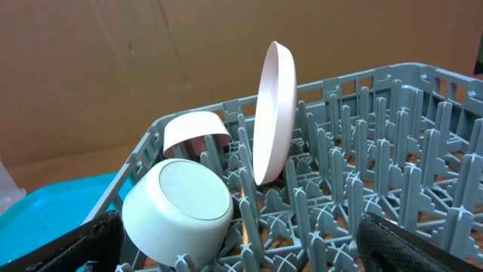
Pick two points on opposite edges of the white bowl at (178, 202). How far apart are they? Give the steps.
Actual span ≈ 10.9 cm
Opposite edges: (128, 192), (225, 231)
Span in pixels = sqrt((225 - 128)^2 + (231 - 192)^2) = 105 px
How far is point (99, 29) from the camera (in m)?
0.55
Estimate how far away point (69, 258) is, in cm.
6.6
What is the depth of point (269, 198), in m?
0.33
